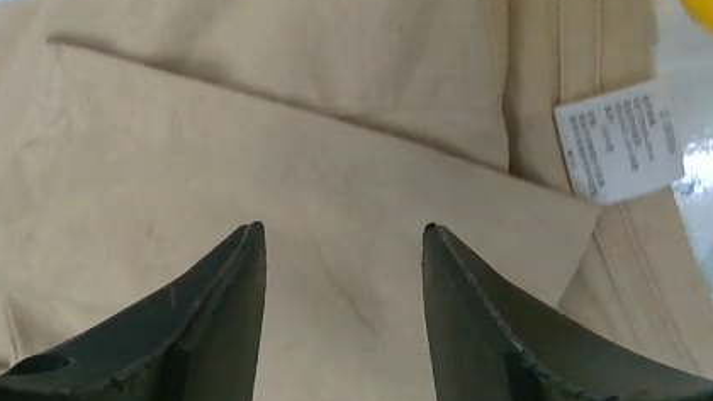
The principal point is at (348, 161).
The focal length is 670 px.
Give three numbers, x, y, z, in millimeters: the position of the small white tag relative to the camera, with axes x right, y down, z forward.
[75, -6, 184]

